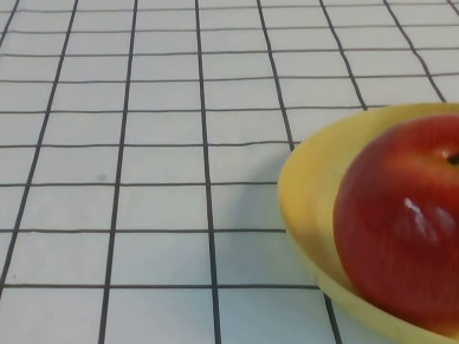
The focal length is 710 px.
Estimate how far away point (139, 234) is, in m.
0.35
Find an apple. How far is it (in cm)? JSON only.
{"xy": [425, 219], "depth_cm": 24.7}
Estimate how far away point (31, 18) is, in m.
0.56
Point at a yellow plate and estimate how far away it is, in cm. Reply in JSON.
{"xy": [315, 169], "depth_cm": 36.4}
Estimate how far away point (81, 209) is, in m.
0.37
